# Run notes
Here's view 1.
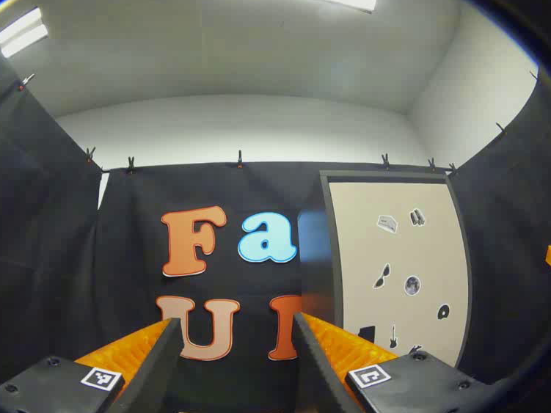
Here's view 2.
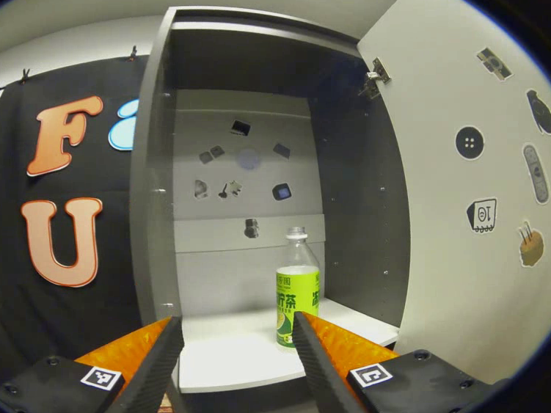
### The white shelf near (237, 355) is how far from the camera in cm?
28.3 centimetres.

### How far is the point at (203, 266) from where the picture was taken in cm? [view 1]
Somewhere near 82.2 centimetres.

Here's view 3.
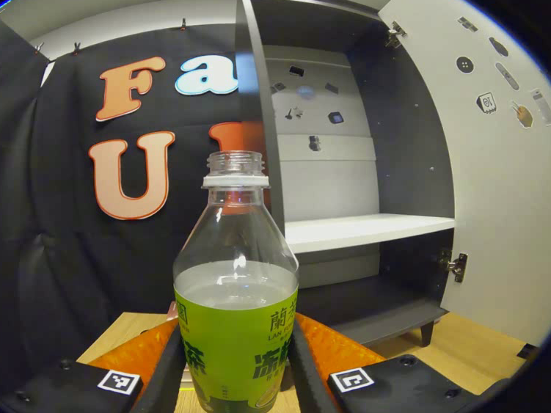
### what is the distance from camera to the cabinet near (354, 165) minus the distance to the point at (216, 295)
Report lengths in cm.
by 51.6 centimetres

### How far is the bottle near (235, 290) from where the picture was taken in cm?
Depth: 9.1 centimetres.

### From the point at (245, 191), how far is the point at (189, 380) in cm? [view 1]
The distance is about 93.8 centimetres.

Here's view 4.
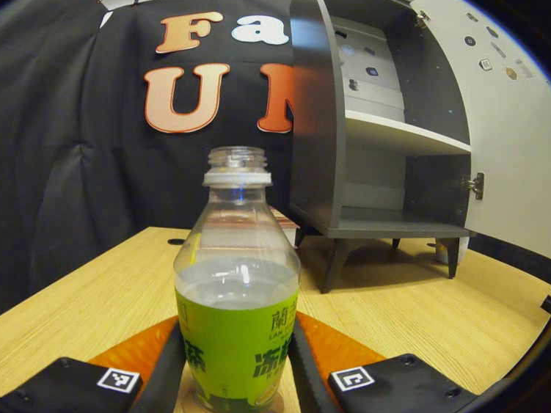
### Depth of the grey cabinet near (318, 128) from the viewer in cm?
Estimated at 43.6 centimetres.

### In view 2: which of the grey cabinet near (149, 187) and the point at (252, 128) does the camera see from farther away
The point at (252, 128) is the more distant one.

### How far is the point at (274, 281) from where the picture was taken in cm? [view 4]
The camera is 10.0 centimetres from the point at (274, 281).

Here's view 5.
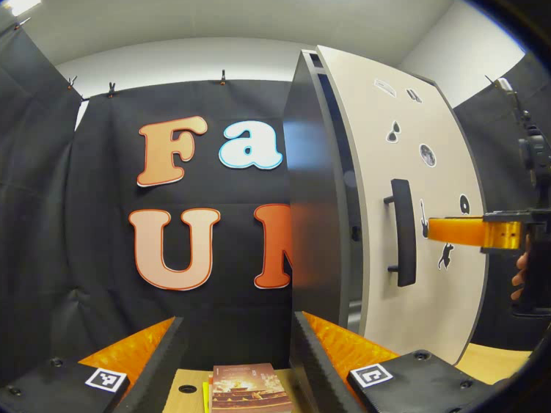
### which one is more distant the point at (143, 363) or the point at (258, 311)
The point at (258, 311), it's more distant.

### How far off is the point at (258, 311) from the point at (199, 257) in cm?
Approximately 27.4 centimetres.

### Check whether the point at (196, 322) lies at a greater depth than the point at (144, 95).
No.

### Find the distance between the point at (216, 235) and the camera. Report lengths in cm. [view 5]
It's roughly 70.8 centimetres from the lens.

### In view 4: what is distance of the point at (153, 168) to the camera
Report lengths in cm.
Its depth is about 73.1 centimetres.

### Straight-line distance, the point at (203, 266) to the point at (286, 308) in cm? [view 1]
Roughly 35.9 centimetres in a straight line.

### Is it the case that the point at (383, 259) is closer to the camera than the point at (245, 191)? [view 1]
Yes.

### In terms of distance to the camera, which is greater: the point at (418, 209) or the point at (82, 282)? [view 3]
The point at (82, 282) is deeper.

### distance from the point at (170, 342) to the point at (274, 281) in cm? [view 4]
It comes to 6.9 centimetres.

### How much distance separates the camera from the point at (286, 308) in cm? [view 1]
Depth: 75.7 centimetres.

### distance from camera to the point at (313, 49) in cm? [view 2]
It's 36.3 centimetres away.

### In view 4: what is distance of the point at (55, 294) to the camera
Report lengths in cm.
It's about 23.7 centimetres away.

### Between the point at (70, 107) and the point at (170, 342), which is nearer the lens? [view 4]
I'd say the point at (170, 342).

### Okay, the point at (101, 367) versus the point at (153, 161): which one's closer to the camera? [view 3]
That would be the point at (101, 367).

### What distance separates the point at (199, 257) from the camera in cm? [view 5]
Estimated at 68.9 centimetres.

